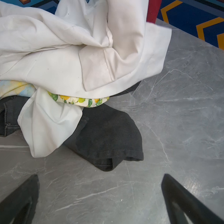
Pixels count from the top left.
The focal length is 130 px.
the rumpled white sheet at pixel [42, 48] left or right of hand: left
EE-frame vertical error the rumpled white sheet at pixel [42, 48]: up by 3 inches
